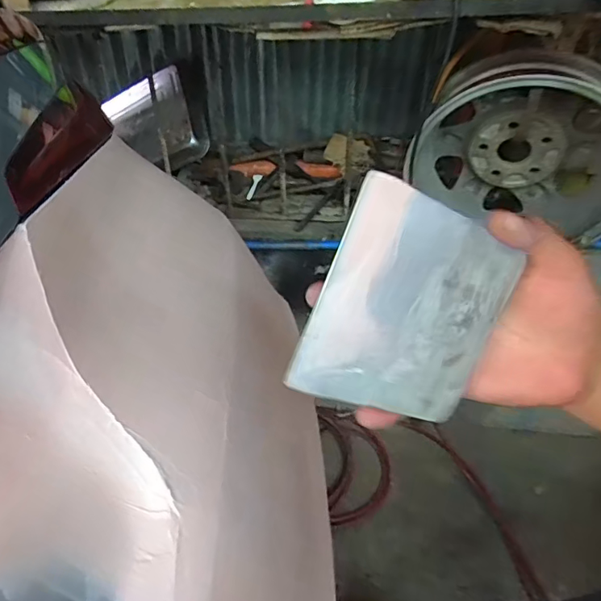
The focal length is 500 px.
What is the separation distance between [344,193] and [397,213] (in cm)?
100.9

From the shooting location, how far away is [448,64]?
38.87 inches

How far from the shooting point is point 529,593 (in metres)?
1.432

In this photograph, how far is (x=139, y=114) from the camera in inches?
47.21

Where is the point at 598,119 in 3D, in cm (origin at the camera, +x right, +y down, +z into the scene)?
(55.3, -35.6, 105.0)

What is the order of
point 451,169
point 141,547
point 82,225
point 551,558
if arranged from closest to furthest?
1. point 141,547
2. point 82,225
3. point 451,169
4. point 551,558

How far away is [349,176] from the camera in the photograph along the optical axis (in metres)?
1.277

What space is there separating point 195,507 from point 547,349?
237mm

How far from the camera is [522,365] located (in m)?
0.343

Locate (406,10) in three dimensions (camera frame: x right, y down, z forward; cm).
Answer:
(15.0, -43.0, 73.0)

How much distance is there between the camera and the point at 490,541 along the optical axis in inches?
58.80

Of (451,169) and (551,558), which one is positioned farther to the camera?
(551,558)

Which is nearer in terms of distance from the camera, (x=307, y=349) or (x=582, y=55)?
(x=307, y=349)

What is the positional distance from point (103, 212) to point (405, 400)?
30.1 centimetres

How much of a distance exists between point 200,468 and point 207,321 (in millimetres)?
141

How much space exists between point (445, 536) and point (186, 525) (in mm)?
1343

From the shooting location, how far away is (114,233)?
433 mm

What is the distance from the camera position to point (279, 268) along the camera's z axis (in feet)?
4.396

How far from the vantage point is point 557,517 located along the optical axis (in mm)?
1491

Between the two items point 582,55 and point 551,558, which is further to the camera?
point 551,558

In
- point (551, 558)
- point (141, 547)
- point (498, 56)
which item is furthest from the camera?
point (551, 558)

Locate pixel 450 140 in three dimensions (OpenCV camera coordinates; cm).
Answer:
(31.3, -35.6, 113.5)

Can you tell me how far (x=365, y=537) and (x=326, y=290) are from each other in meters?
1.342
